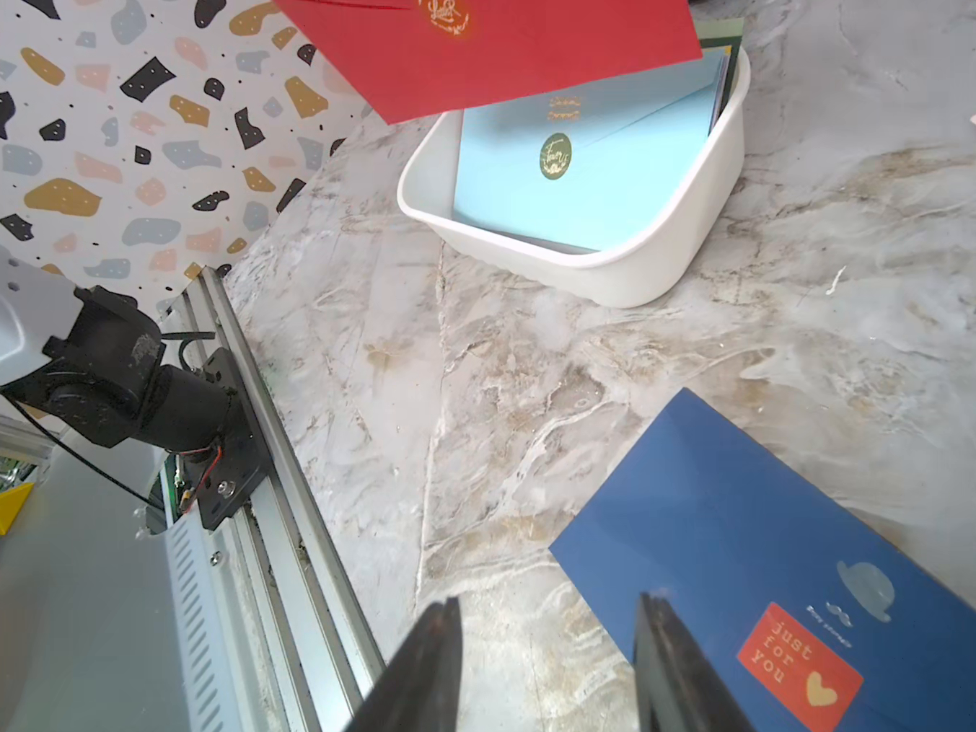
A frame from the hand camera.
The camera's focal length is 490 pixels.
Pushing the red envelope at (545, 3) in a straight line until it touches the navy envelope at (704, 526): which way does the red envelope at (545, 3) travel in the camera's view, right or left?
A: left
B: right
B
Moving at the same steady speed straight from the camera, which could the gripper reach last, the light blue envelope at (574, 162) or the red envelope at (545, 3)?
A: the red envelope
B: the light blue envelope
B
If this photo were mirrored by mistake, on which side of the navy envelope at (704, 526) would the red envelope at (545, 3) appear, right or left?
A: right
B: left
A
